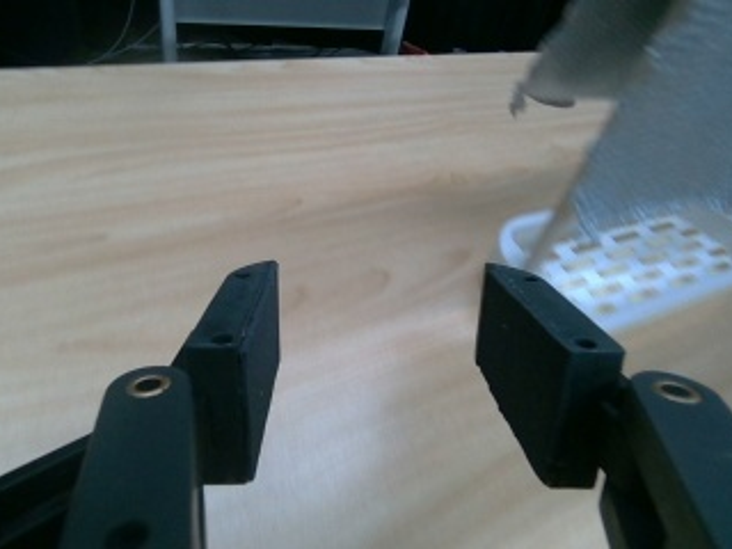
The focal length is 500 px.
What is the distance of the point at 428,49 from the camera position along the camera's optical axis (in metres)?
2.184

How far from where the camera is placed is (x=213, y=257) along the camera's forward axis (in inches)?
8.57

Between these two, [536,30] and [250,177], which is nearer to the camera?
[250,177]

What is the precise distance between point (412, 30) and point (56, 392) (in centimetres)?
223.3

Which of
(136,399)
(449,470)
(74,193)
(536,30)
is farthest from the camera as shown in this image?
(536,30)

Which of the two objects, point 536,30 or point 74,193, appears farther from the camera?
point 536,30

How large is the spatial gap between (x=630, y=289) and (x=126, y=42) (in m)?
1.849

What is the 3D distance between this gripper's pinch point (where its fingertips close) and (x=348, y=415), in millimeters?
79

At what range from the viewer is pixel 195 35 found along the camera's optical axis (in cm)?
177.9

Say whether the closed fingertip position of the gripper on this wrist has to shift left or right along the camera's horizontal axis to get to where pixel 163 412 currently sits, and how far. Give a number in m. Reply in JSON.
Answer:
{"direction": "left", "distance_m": 0.029}

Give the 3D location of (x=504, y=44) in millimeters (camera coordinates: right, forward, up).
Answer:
(636, 2334, 1065)

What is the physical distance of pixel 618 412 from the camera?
0.072 meters

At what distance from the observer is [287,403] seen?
0.175m

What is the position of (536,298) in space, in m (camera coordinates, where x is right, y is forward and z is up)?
(0.030, 0.090, -0.004)

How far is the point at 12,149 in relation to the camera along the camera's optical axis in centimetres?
24.0

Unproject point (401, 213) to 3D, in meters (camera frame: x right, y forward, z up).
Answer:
(0.019, 0.271, 0.033)

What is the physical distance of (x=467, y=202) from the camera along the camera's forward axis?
0.292 meters

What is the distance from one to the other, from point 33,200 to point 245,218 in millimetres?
98

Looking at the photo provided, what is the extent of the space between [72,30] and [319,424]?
1371mm

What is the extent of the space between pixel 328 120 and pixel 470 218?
0.390 ft

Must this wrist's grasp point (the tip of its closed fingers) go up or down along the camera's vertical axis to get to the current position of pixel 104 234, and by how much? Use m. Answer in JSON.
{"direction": "up", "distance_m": 0.024}

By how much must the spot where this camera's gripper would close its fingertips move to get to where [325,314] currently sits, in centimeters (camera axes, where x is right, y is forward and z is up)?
(-1.9, 9.5, -1.0)

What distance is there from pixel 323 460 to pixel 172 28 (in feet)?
4.860

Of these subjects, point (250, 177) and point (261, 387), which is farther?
point (250, 177)

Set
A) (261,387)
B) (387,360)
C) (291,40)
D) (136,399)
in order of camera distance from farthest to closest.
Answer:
1. (291,40)
2. (387,360)
3. (261,387)
4. (136,399)

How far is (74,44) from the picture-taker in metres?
1.175

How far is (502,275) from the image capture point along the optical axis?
100 mm
